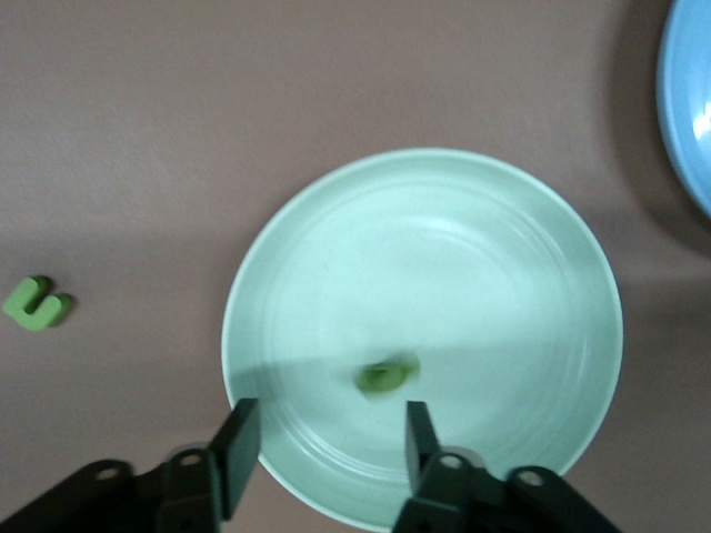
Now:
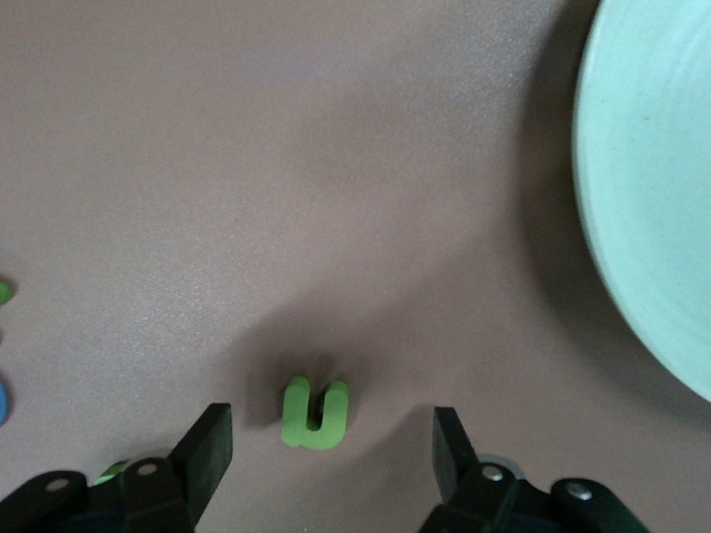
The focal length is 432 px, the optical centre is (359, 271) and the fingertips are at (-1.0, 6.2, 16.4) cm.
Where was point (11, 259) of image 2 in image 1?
out of view
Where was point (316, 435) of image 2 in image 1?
[26, 317]
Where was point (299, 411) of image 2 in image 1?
[23, 296]
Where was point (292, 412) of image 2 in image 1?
[18, 295]
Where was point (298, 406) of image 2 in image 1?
[22, 292]
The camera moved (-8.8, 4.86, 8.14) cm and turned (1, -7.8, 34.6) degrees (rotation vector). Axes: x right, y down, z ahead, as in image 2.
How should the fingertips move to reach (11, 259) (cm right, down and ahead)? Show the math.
Same point in image 1: out of view, so can't triangulate
Depth by eye: about 15.7 cm
Right of the camera: about -12.8 cm
Down from the camera: about -0.4 cm
From the fingertips = (right, down, depth) - fingertips = (-12.8, -0.4, 15.7) - (-1.0, 6.2, 16.4) = (-11.8, -6.6, -0.7) cm
Between the fingers? no
